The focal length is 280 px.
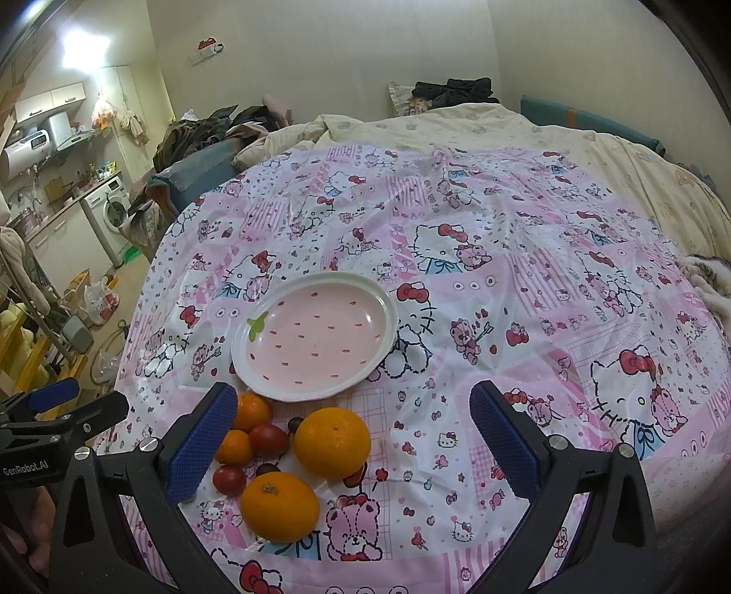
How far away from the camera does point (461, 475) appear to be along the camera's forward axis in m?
0.181

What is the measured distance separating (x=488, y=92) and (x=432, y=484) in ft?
5.550

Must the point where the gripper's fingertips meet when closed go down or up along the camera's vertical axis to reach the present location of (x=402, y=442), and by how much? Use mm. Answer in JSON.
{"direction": "down", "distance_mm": 81}

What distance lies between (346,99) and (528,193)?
131.0cm

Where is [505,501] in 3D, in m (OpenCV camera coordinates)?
(0.117, 0.152, 0.156)

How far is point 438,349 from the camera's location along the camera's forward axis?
0.287 meters

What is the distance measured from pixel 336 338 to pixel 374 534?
0.223 m

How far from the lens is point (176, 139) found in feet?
2.381

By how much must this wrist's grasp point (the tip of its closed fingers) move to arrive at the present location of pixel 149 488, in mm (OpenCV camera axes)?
(-52, 9, -84)

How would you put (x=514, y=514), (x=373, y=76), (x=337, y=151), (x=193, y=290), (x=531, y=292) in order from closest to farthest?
(x=514, y=514) < (x=531, y=292) < (x=193, y=290) < (x=337, y=151) < (x=373, y=76)

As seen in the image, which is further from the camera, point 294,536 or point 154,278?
point 154,278

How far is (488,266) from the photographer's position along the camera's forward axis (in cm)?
34.8

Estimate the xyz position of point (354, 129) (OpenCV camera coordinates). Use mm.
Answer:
(-1, -624, 866)

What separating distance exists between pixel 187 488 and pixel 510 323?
33.0 centimetres

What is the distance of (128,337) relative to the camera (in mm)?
399

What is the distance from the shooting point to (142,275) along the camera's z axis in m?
1.729

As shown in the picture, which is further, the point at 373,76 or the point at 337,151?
the point at 373,76

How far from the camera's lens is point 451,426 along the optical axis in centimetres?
22.1

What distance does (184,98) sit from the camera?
1141mm

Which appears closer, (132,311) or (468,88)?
(468,88)

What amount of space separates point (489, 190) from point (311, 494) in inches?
22.98

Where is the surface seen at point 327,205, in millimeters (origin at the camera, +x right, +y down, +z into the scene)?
(-55, -206, 559)

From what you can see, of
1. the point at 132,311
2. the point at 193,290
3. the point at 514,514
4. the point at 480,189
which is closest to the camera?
the point at 514,514

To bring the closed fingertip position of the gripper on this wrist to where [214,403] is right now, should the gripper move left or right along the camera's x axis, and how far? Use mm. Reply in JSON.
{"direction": "left", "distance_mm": 53}

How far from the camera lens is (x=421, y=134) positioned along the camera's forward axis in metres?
0.991

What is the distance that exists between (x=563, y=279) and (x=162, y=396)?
1.777 feet

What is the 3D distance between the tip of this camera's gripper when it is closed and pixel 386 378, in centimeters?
15.6
